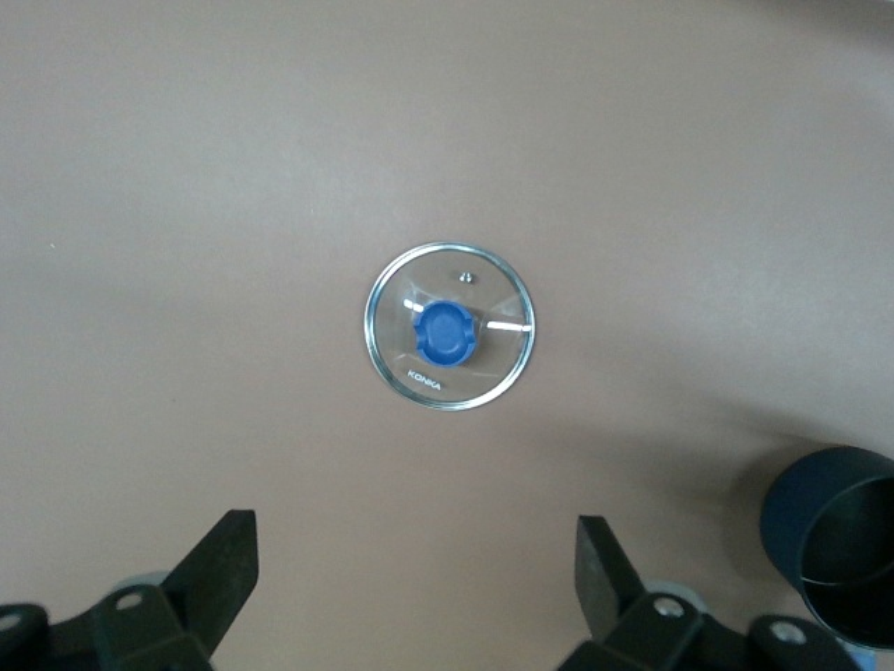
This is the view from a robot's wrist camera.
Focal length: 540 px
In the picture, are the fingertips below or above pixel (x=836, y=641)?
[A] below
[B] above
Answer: [B]
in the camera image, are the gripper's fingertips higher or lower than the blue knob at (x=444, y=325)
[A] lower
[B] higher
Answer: [A]
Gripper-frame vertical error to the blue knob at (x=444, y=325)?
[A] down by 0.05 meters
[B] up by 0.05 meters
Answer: [B]
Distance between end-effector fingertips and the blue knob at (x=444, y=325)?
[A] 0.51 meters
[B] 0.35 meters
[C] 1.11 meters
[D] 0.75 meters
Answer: [B]
